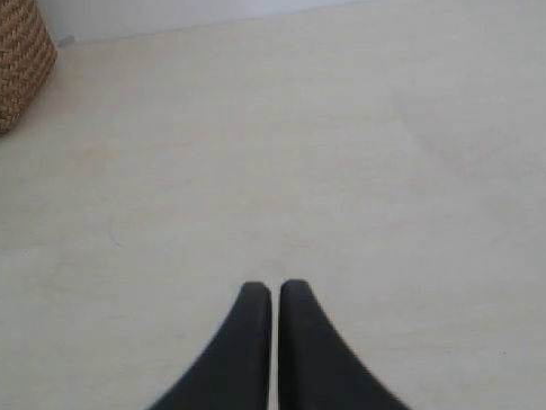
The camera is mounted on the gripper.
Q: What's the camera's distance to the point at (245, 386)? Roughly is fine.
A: The camera depth at the point at (245, 386) is 78 mm.
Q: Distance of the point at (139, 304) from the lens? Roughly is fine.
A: The camera depth at the point at (139, 304) is 322 mm.
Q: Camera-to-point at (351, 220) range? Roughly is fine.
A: The distance between the lens and the point at (351, 220) is 350 mm.
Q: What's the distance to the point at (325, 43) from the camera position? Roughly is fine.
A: The point at (325, 43) lies at roughly 544 mm from the camera.
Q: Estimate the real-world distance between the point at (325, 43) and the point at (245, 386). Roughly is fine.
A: Straight-line distance, the point at (325, 43) to the point at (245, 386): 505 mm.
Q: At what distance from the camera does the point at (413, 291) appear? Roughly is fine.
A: Relative to the camera, the point at (413, 291) sits at a depth of 302 mm.
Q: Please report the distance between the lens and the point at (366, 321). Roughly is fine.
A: The range from the camera to the point at (366, 321) is 291 mm.
